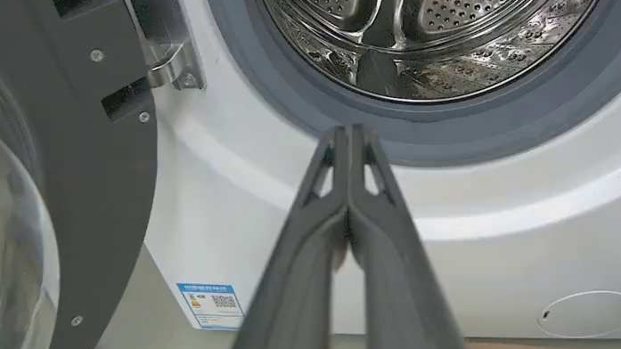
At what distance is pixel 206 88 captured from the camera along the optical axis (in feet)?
1.221

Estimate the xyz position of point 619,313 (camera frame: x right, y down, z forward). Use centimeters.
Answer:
(35.8, 16.5, 49.0)

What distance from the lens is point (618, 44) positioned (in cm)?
29.2

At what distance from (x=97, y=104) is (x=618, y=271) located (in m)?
0.501

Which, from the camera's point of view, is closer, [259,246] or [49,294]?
[49,294]

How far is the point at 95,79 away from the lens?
28.2cm

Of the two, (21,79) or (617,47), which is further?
(617,47)

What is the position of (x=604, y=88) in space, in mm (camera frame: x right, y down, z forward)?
(229, -65, 311)

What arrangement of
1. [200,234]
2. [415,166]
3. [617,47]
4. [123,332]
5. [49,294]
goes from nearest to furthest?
[49,294]
[617,47]
[415,166]
[200,234]
[123,332]

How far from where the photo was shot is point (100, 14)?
0.267 metres

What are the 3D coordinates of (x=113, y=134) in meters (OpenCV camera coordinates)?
(-0.134, -0.028, 0.307)

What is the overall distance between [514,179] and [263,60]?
251mm

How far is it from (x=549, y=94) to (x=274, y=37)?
9.67 inches

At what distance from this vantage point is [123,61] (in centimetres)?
29.2

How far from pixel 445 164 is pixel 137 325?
52.9 centimetres

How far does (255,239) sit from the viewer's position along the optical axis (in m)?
0.475

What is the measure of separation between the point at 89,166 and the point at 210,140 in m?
0.120

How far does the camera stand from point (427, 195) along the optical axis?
422 mm

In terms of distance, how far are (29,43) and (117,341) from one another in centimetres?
54.7

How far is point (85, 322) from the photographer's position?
0.351 metres

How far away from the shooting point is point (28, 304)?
0.253 meters

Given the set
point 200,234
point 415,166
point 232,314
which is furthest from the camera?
point 232,314

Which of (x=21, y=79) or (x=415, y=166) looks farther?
(x=415, y=166)
